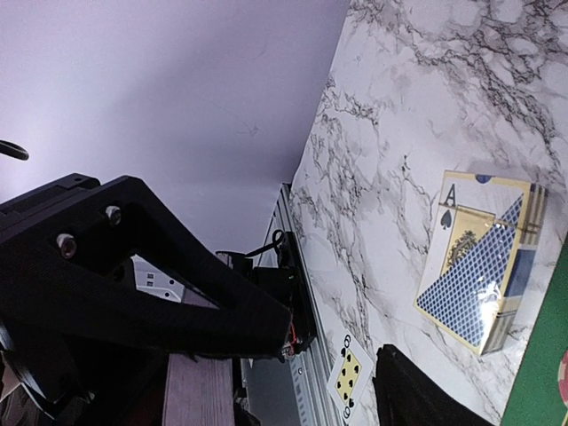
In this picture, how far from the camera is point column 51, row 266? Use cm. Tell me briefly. Approximately 5.7 cm.
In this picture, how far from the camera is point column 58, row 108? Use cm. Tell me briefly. Approximately 42.9 cm.
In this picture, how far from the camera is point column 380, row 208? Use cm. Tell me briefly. Approximately 27.1 cm.
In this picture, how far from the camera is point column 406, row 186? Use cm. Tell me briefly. Approximately 23.5 cm.
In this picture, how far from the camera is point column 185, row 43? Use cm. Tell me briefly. Approximately 40.8 cm.
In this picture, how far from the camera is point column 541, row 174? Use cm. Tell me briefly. Approximately 11.6 cm.
